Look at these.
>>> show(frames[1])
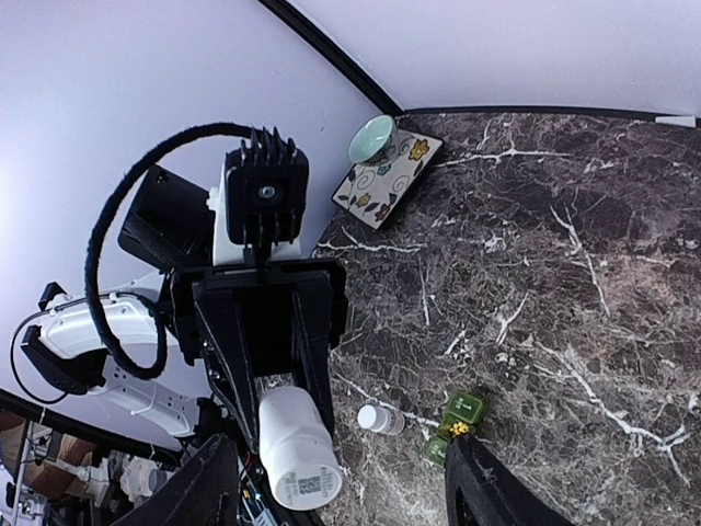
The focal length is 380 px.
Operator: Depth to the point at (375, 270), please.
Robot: 0.628 m
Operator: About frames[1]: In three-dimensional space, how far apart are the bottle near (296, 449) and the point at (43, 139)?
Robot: 0.717 m
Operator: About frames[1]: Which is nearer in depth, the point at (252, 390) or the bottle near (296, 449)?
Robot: the bottle near (296, 449)
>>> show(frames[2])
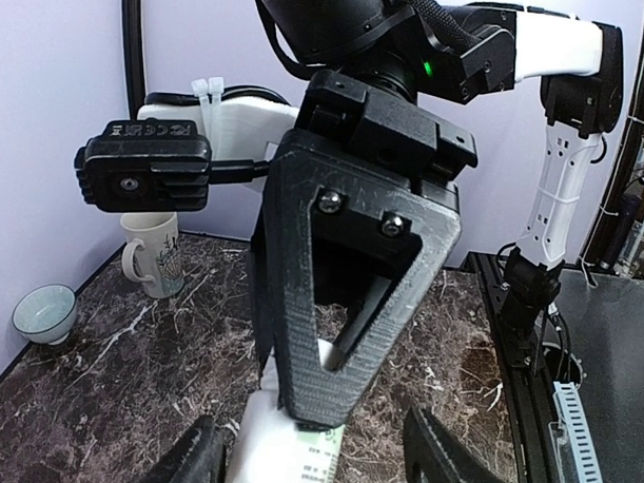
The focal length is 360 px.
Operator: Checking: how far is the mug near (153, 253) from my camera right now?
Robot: 0.500 m
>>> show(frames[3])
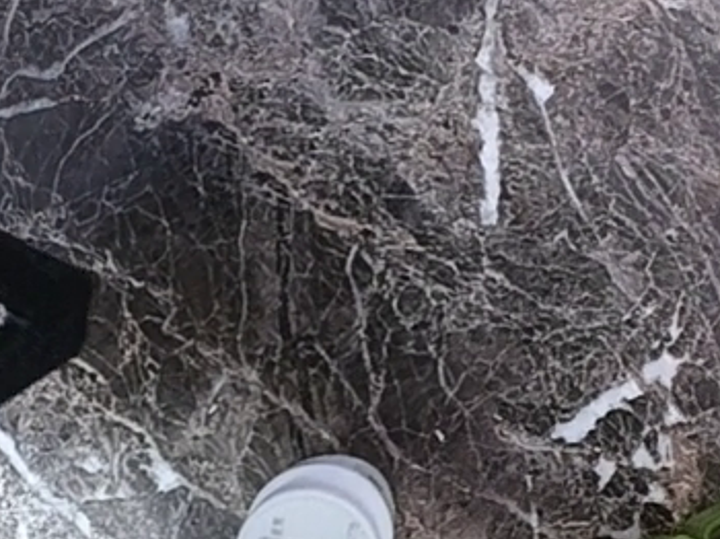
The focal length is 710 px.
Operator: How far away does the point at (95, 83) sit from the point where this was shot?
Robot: 0.182 m
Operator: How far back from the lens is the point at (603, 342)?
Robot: 0.169 m
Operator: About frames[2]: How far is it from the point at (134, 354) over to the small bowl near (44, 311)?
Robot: 0.181 m
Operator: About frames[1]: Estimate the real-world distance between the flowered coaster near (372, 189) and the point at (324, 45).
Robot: 0.340 m
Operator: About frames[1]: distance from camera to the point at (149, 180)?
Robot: 0.232 m
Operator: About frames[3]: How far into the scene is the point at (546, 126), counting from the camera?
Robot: 0.180 m
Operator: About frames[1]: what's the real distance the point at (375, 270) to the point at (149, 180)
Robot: 0.444 m
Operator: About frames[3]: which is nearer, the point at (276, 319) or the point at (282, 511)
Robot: the point at (282, 511)
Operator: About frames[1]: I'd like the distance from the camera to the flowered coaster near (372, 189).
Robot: 0.729 m
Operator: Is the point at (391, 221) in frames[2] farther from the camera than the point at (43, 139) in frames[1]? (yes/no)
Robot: no
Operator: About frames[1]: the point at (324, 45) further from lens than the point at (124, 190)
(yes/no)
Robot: yes
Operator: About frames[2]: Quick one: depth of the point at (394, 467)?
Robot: 0.344 m
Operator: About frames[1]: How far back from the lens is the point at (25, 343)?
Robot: 0.305 m
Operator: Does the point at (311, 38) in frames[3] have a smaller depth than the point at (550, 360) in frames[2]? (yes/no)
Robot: yes
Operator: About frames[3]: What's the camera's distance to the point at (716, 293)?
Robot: 0.172 m
